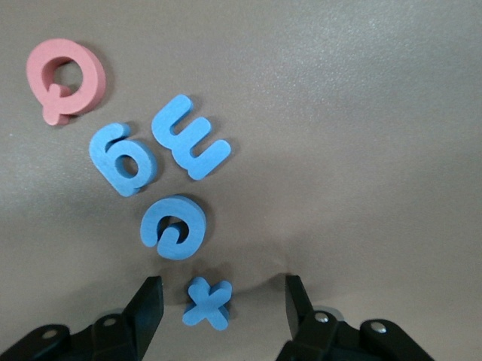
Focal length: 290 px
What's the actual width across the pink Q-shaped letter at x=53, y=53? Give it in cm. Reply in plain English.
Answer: Around 3.3 centimeters, I'd say.
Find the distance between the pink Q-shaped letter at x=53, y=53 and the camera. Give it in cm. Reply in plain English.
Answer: The pink Q-shaped letter at x=53, y=53 sits about 12.9 centimeters away.
